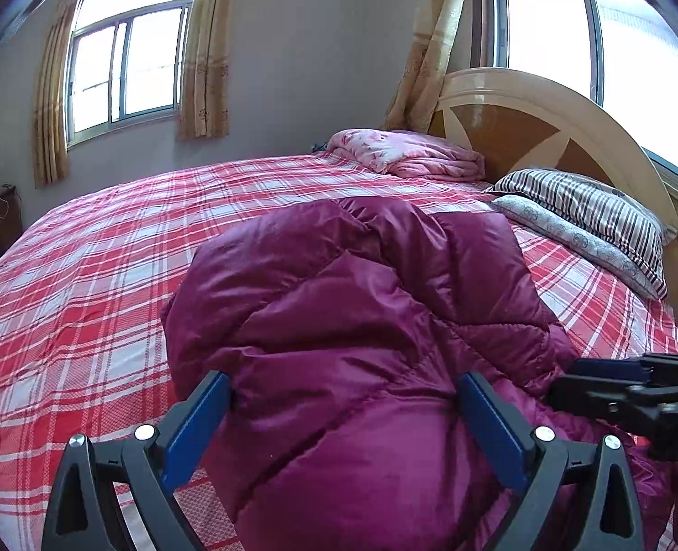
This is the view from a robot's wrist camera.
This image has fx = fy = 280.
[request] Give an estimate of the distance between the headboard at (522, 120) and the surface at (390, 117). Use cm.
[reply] Looks like 72.4 cm.
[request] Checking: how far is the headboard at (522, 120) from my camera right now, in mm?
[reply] The depth is 799 mm.
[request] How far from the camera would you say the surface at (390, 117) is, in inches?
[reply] I'd say 52.2 in.
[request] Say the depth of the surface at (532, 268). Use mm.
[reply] 403 mm or so.
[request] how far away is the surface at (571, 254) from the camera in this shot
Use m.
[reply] Its depth is about 0.472 m.
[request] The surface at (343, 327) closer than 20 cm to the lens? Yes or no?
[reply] yes
